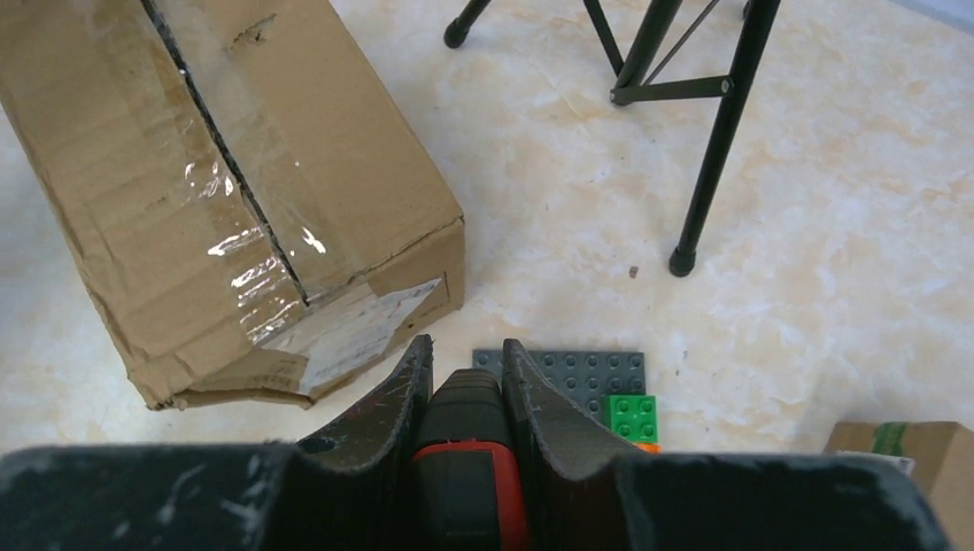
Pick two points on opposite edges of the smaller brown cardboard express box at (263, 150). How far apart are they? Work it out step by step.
Actual span ≈ 15.2 cm
Edges: (68, 242), (387, 92)
Span in pixels = √((387 − 68)² + (242 − 92)²) = 353 px
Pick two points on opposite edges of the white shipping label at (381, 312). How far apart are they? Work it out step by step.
Actual span ≈ 7.9 cm
Edges: (309, 357), (435, 279)
Span in pixels = √((435 − 309)² + (357 − 279)²) = 148 px
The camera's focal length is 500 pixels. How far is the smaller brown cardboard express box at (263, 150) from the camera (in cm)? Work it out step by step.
Depth = focal length × actual span / span in pixels = 500 × 15.2 / 353 = 21.5 cm
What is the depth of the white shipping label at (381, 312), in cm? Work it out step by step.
Depth = focal length × actual span / span in pixels = 500 × 7.9 / 148 = 26.7 cm
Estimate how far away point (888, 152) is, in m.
0.426
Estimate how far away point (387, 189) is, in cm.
21.8
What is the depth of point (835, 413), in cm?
37.1
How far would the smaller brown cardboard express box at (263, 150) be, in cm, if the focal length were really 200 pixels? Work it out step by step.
Depth = focal length × actual span / span in pixels = 200 × 15.2 / 353 = 8.6 cm
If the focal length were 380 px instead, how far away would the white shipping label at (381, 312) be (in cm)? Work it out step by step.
Depth = focal length × actual span / span in pixels = 380 × 7.9 / 148 = 20.3 cm
